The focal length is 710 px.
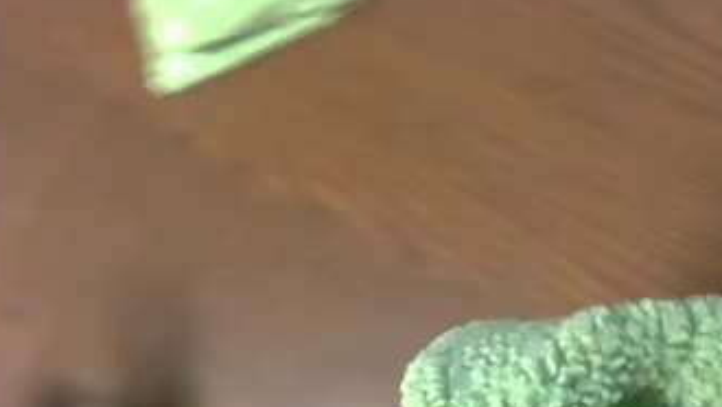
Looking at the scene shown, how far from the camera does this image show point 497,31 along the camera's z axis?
521mm

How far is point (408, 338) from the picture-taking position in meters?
0.460

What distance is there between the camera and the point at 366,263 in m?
0.493

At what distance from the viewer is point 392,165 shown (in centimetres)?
51.4

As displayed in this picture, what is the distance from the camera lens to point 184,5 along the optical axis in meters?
0.608

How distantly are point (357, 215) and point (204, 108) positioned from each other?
0.573ft

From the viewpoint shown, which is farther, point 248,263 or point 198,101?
point 198,101

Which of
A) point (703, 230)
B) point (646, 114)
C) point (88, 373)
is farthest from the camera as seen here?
point (88, 373)

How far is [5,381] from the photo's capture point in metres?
0.582

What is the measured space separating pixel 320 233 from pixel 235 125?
0.414 ft

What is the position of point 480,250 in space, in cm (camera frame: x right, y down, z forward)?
(7.9, 3.1, 46.2)

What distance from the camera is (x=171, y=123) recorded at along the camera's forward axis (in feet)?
2.015

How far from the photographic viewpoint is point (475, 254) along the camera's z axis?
0.462 meters

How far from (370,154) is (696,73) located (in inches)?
9.12

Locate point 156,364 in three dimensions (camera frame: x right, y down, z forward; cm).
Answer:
(-14.4, 11.6, 53.3)

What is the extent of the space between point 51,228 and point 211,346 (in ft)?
0.631

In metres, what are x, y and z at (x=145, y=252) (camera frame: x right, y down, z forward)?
(-0.160, 0.039, 0.575)

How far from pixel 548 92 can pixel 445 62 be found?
0.275 feet

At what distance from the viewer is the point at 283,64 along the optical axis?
590 millimetres

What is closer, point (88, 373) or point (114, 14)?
point (88, 373)

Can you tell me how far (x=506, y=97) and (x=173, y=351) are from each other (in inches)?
11.71

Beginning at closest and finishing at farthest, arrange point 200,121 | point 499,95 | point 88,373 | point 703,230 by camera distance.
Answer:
point 703,230 < point 499,95 < point 88,373 < point 200,121
